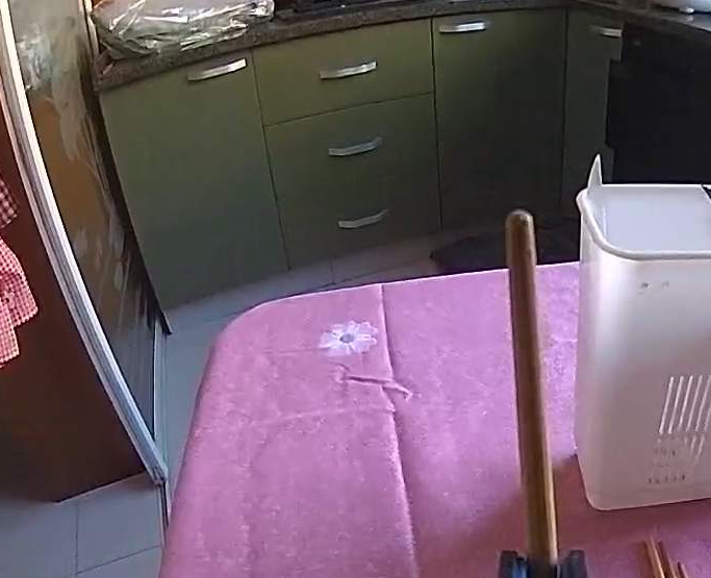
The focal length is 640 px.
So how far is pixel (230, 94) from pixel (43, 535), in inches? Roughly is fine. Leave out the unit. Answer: 45
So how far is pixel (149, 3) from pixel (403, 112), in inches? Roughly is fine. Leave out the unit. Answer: 30
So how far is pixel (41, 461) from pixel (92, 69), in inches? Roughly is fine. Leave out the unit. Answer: 37
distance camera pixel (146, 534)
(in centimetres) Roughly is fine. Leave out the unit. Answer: 127
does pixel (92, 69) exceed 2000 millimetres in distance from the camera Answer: no
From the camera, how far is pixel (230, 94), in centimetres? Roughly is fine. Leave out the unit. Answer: 160
